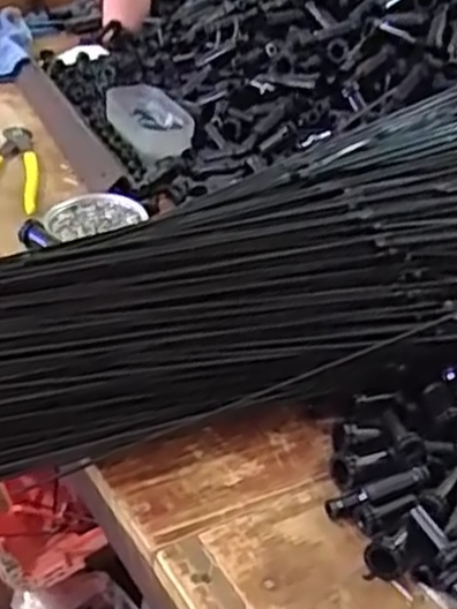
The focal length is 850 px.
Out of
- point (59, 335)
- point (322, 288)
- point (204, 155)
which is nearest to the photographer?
point (59, 335)

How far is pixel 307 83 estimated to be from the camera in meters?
0.875

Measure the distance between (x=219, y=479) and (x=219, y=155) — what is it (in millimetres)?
396

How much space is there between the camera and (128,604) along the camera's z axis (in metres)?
1.036

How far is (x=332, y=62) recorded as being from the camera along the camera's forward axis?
2.911ft

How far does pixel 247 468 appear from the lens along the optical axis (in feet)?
1.773

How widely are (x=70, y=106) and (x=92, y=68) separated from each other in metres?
0.104

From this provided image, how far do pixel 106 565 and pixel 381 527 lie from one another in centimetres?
63.6

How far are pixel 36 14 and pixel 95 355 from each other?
77.3 centimetres

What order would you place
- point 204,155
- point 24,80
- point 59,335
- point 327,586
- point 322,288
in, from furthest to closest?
point 24,80, point 204,155, point 322,288, point 59,335, point 327,586

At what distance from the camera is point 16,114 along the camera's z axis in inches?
37.11

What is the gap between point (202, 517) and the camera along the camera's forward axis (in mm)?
504

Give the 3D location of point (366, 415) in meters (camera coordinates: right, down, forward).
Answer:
(0.093, 0.076, 0.579)

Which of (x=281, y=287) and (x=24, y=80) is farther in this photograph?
(x=24, y=80)

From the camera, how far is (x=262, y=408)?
57.4 centimetres

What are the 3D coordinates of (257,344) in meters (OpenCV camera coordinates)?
(0.019, 0.026, 0.548)

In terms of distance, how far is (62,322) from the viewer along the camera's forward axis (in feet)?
1.714

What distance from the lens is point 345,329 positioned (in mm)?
562

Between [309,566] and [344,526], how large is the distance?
38mm

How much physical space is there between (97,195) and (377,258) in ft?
0.980

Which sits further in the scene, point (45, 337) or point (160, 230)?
point (160, 230)

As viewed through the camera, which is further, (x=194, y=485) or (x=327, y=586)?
(x=194, y=485)

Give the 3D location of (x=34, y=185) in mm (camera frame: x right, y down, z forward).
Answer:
(-192, -117, 834)
